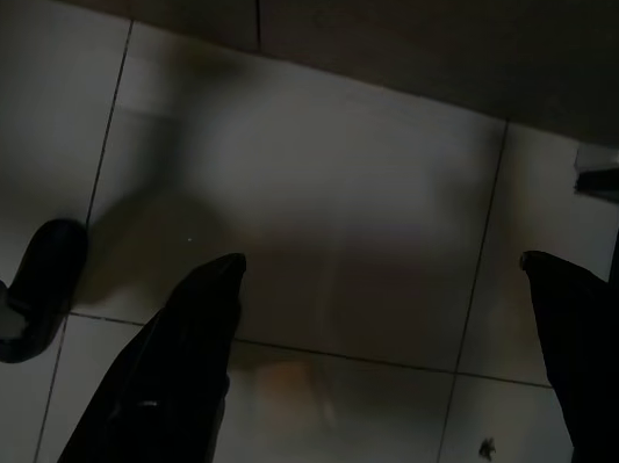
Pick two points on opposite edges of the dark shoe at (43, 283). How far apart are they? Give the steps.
True size ≈ 17.9 cm
Edge pixels: (15, 361), (67, 220)
Size in the image = √((67 − 15)² + (361 − 220)²) = 150 px
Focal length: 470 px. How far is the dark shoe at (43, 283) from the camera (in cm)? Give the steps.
Distance = focal length × true size / size in the image = 470 × 17.9 / 150 = 56.1 cm
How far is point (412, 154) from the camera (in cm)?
69.0
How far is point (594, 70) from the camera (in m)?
0.46
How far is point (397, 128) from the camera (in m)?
0.69
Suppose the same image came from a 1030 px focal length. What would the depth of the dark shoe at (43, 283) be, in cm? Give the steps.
Distance = focal length × true size / size in the image = 1030 × 17.9 / 150 = 122.9 cm
